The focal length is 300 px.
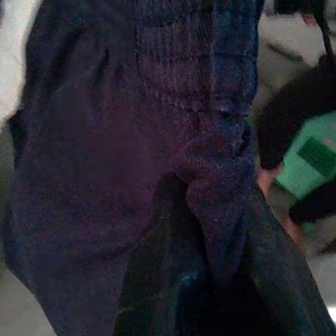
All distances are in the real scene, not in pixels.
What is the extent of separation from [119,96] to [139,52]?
0.109 ft

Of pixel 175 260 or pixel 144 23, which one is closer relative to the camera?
pixel 175 260

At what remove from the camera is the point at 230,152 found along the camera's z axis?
6.2 cm

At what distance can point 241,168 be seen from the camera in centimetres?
6.0

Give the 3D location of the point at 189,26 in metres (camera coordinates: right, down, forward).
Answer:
(0.005, -0.035, 0.073)

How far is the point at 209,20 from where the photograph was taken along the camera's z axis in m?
0.07

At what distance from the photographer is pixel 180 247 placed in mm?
59

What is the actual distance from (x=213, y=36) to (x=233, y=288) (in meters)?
0.05

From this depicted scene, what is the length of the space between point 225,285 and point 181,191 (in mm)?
22

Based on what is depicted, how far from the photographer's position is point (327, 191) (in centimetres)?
93.8

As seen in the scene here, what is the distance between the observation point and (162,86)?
8.8 cm

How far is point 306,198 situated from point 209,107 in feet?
3.42

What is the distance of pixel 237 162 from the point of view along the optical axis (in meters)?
0.06

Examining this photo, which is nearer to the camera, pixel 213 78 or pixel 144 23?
pixel 213 78

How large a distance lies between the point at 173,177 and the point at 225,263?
0.077 feet

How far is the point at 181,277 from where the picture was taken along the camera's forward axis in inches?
2.15

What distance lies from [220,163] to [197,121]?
0.02m

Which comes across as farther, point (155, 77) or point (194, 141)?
point (155, 77)

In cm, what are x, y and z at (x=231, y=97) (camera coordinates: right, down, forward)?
(1.4, -1.6, 6.6)

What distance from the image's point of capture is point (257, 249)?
2.32 inches

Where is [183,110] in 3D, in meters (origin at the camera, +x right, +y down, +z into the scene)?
(0.004, -0.015, 0.081)
